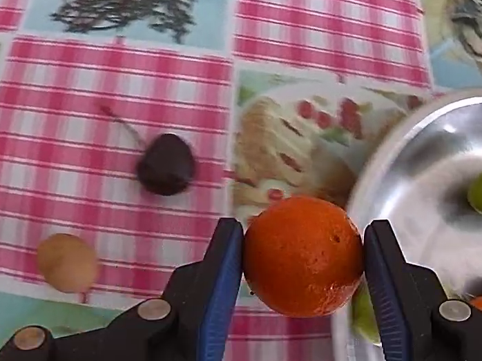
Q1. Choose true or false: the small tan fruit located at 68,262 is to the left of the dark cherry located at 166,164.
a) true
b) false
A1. a

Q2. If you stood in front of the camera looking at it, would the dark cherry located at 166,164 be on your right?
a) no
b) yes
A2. b

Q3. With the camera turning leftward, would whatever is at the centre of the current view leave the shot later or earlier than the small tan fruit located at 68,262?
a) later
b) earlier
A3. b

